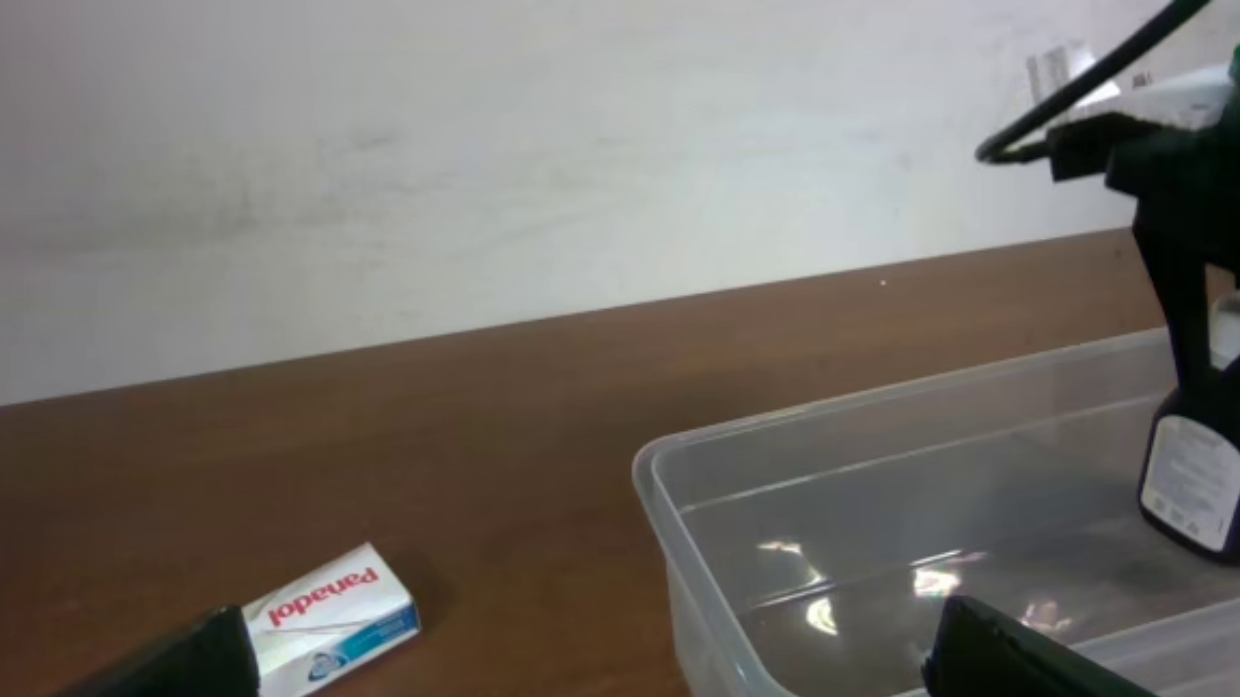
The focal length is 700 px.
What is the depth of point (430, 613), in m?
0.33
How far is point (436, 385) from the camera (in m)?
0.53
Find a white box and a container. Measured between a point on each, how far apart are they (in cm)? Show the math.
White box: at (341, 616), depth ~ 29.9 cm
Container: at (844, 508), depth ~ 29.9 cm
Offset across the image ~ 22.0 cm
Depth offset = 29.9 - 29.9 = 0.0 cm
Straight-line distance = sqrt(offset across the image**2 + depth offset**2) = sqrt(22.0**2 + 0.0**2) = 22.0 cm
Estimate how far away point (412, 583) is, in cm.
35.2
